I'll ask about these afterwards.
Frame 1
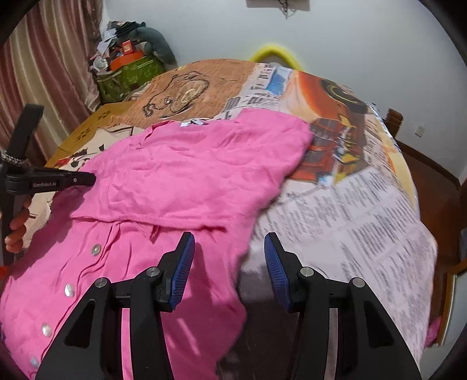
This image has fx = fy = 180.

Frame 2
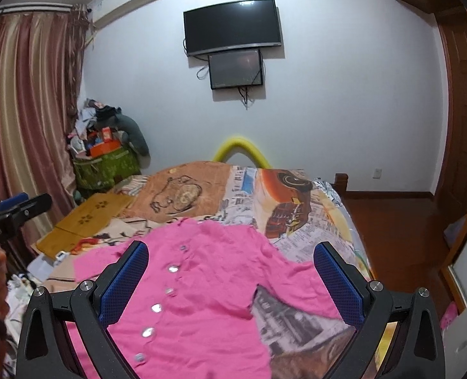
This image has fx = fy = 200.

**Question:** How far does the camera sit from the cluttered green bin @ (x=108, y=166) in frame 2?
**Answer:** roughly 1405 mm

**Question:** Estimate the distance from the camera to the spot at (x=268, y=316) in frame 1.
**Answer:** roughly 106 mm

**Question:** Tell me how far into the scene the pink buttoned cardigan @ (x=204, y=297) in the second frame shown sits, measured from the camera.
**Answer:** roughly 293 mm

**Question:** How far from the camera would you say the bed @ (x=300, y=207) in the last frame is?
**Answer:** roughly 626 mm

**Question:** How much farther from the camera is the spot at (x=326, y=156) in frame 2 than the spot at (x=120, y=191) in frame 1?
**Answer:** 1313 mm

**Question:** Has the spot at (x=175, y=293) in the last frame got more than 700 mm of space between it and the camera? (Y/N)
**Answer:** N

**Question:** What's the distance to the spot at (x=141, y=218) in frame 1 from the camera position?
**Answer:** roughly 155 mm

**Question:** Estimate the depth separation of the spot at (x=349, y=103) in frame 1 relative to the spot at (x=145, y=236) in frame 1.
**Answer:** roughly 192 mm

